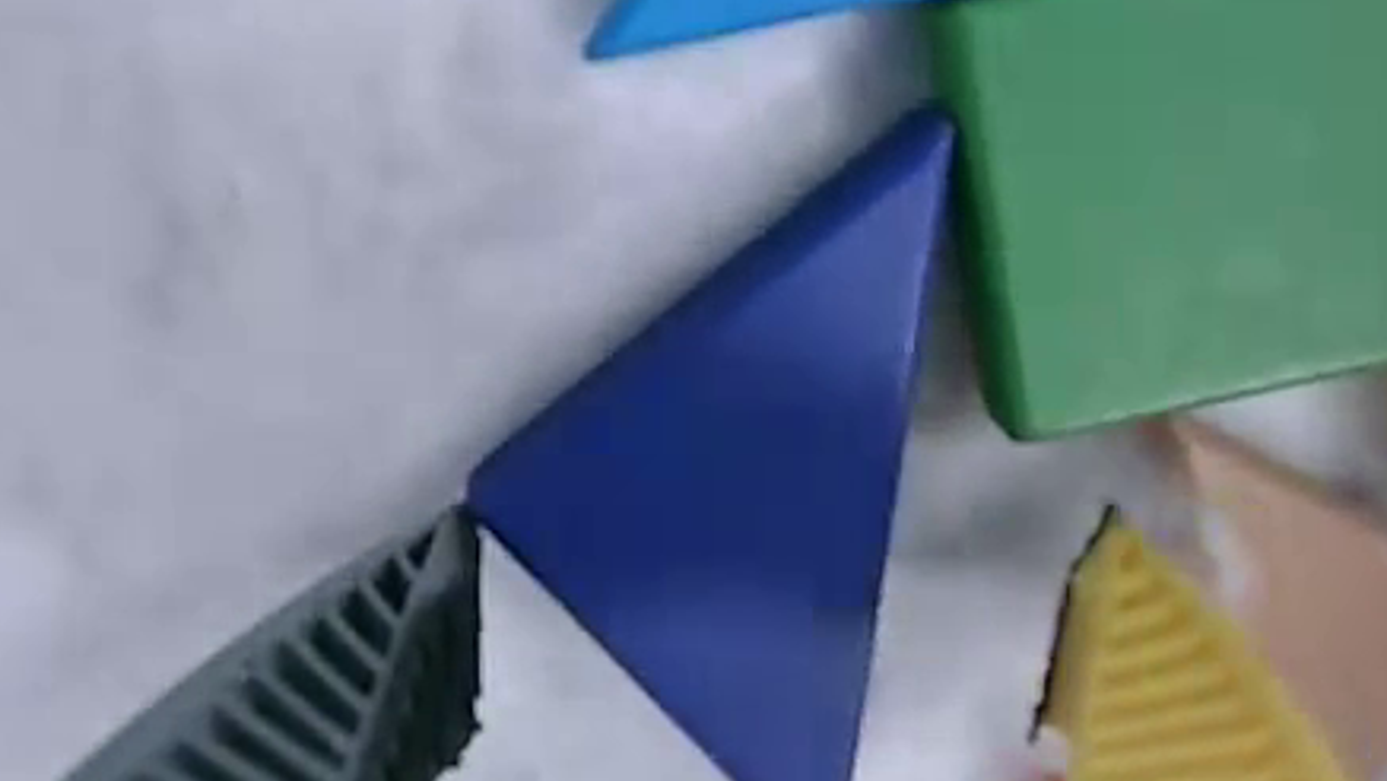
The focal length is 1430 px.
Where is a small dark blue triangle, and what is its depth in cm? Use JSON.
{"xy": [696, 500], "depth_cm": 11.2}
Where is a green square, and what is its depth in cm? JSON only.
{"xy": [1204, 128], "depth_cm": 10.7}
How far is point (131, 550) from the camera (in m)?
0.126
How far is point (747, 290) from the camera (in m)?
0.108
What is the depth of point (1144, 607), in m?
0.107
